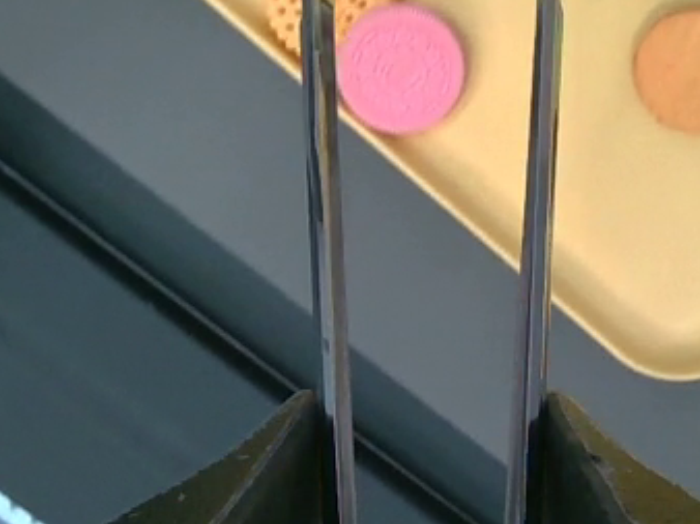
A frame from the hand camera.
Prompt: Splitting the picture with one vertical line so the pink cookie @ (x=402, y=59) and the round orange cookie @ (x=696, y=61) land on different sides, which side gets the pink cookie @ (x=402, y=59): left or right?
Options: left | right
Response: left

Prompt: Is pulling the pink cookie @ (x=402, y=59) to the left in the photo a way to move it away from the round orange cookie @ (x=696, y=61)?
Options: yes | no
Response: yes

